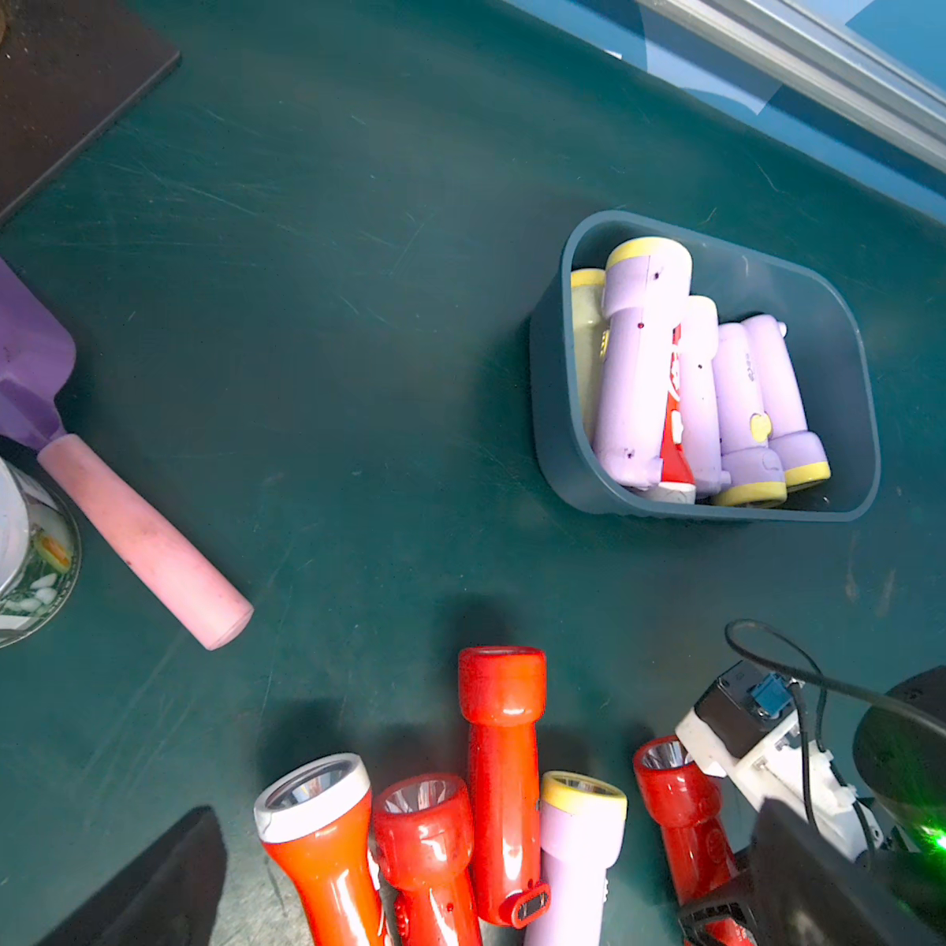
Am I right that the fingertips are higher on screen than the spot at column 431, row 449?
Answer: No
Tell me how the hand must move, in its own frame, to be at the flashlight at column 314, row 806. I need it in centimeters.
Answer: Left by 7 centimetres, down by 11 centimetres, forward by 8 centimetres
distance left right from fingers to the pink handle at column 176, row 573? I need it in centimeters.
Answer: Left by 13 centimetres
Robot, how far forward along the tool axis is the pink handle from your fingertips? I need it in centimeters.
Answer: 12 centimetres
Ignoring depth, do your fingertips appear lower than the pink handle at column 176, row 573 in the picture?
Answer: Yes
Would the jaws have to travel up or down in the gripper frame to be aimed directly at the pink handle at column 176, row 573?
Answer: Down
